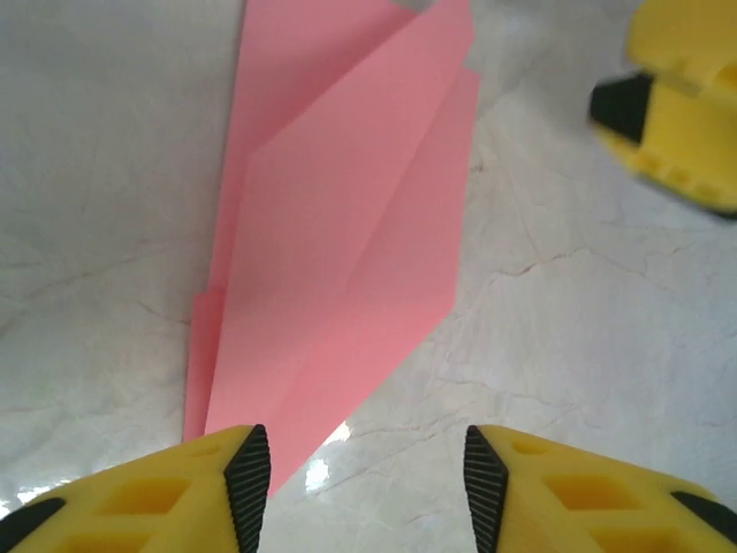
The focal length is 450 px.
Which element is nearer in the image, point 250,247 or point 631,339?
point 250,247

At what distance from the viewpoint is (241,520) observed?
7.9 cm

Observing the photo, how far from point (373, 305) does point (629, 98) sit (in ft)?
0.389

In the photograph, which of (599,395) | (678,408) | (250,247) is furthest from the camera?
(678,408)

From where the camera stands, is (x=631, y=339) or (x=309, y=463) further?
(x=631, y=339)

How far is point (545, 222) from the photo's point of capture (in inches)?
8.45

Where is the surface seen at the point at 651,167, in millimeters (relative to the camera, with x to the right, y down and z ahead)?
(108, -41, 167)

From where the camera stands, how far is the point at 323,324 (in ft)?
0.523

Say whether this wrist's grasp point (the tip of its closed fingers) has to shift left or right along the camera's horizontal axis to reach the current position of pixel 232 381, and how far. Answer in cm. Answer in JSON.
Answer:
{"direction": "left", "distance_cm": 4.2}

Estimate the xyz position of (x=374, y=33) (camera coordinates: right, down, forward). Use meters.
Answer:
(0.005, -0.087, 0.160)

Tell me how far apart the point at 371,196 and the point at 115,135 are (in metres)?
0.083

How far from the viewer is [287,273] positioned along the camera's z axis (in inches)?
5.94

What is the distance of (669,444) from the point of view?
29.8cm

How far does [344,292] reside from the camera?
16.3 cm

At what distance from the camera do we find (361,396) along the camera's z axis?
170 mm

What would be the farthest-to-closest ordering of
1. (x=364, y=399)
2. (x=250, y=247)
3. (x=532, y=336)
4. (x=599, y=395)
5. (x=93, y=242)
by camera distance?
1. (x=599, y=395)
2. (x=532, y=336)
3. (x=364, y=399)
4. (x=250, y=247)
5. (x=93, y=242)

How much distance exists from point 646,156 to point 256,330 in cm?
15.0

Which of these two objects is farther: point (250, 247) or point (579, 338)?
point (579, 338)

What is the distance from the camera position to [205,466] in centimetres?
7.2

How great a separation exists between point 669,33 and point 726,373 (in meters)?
0.324

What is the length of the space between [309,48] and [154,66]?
49 mm

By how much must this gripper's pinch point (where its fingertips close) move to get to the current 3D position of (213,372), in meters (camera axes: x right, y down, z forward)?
(-0.047, -0.006, 0.048)

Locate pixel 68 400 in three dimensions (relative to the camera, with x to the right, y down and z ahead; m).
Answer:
(-0.080, 0.033, 0.122)

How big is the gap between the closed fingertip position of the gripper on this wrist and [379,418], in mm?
85

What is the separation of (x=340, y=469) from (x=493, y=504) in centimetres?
9.9

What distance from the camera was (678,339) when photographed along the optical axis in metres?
0.292

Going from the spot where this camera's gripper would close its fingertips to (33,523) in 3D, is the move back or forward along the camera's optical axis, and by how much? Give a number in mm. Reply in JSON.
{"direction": "back", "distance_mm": 35}
